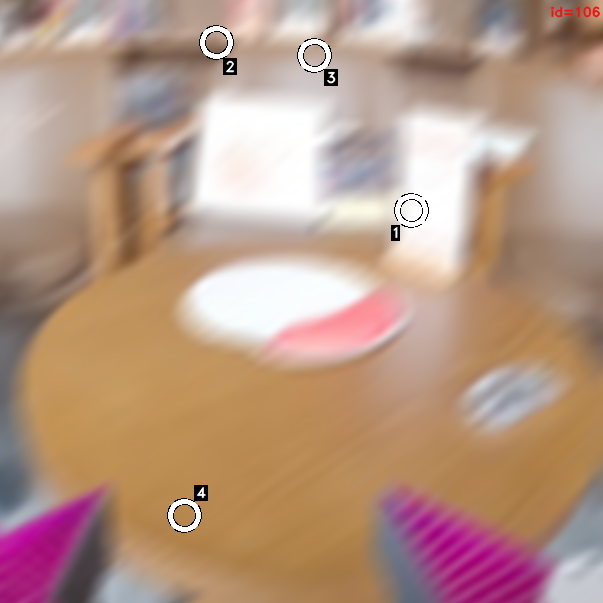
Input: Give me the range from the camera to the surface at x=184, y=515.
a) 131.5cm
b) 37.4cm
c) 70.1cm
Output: b
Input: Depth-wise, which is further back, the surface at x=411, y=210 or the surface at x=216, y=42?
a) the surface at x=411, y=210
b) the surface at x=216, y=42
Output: b
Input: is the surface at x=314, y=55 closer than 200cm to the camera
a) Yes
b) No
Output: a
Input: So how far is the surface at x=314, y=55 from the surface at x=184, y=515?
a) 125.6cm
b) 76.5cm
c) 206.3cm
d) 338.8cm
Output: a
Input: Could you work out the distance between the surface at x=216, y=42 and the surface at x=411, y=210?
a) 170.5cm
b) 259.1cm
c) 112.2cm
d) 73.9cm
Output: a
